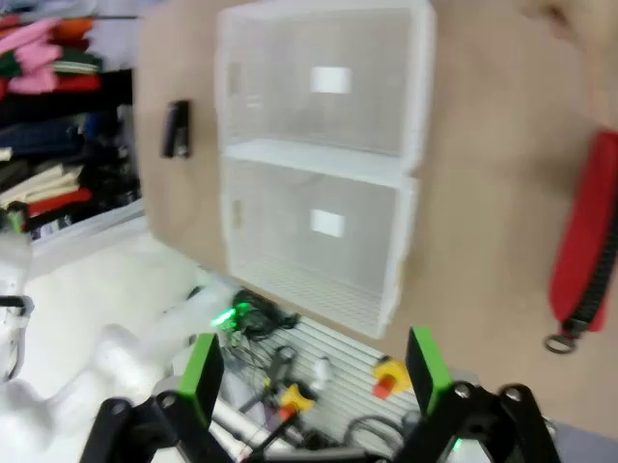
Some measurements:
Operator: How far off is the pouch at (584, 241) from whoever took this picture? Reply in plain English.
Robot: The estimated depth of the pouch at (584, 241) from the camera is 262 mm.
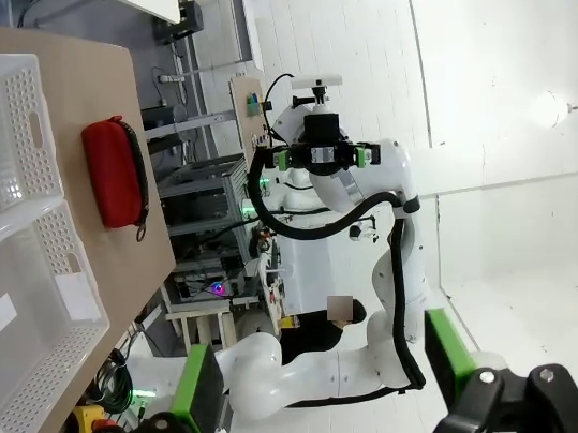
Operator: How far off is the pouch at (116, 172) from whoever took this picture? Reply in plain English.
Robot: The estimated depth of the pouch at (116, 172) from the camera is 680 mm.
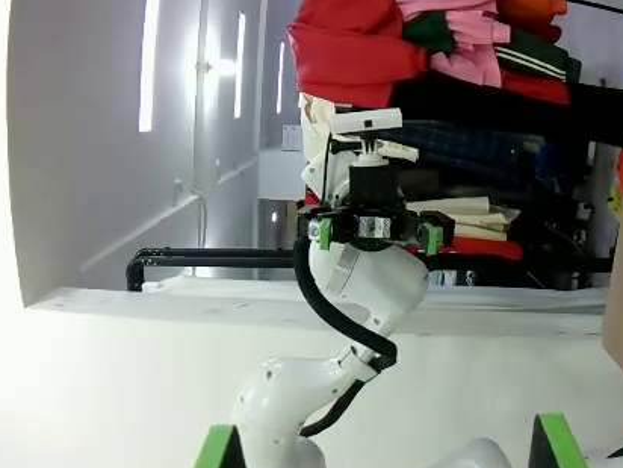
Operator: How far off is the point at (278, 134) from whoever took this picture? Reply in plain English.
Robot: The estimated depth of the point at (278, 134) from the camera is 6198 mm.
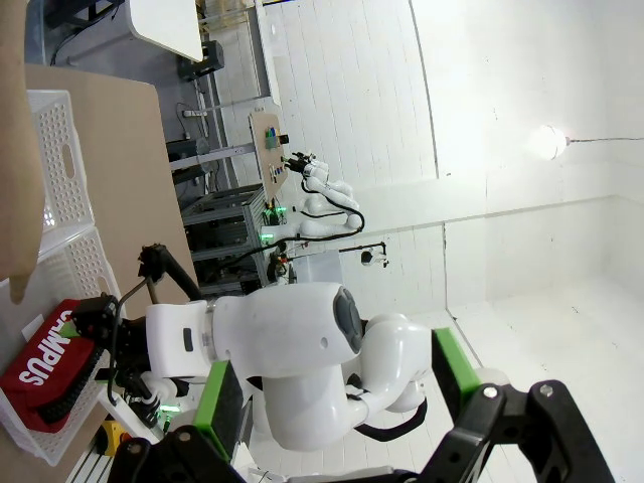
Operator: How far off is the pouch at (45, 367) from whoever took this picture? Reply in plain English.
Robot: The estimated depth of the pouch at (45, 367) from the camera is 350 mm.
